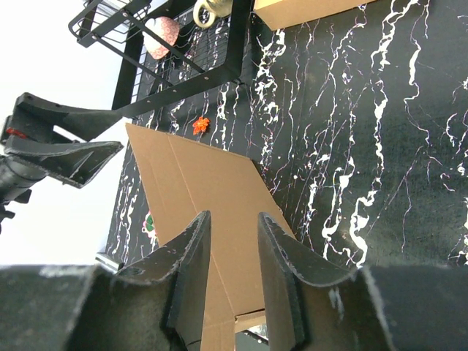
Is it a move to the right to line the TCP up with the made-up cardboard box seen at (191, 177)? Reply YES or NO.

NO

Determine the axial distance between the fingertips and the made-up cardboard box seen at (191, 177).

It's 15.5 cm.

